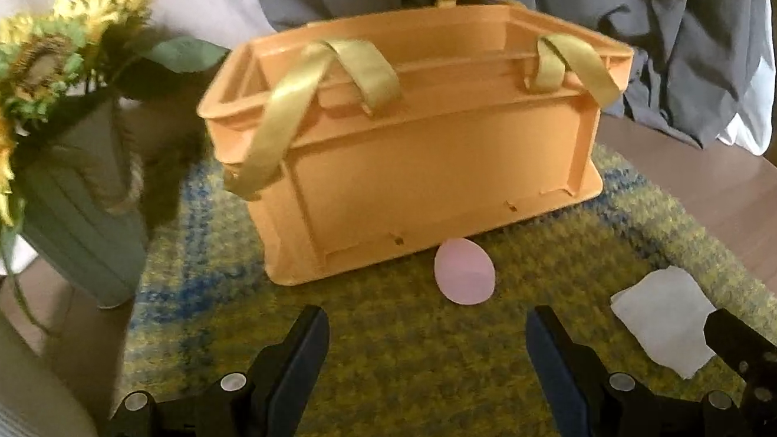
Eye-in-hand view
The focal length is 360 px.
* **the cloth @ (x=665, y=310) camera depth:** 20.3cm
* **farthest of the yellow strap @ (x=374, y=76) and the pink egg-shaped sponge @ (x=466, y=275):** the pink egg-shaped sponge
* **estimated 3D distance, the orange plastic basket @ (x=468, y=153) to the yellow strap @ (x=374, y=76):** 9.2cm
* **distance between the pink egg-shaped sponge @ (x=466, y=275) and the cloth @ (x=665, y=310):** 14.3cm
* **the pink egg-shaped sponge @ (x=466, y=275) width:** 3.7cm
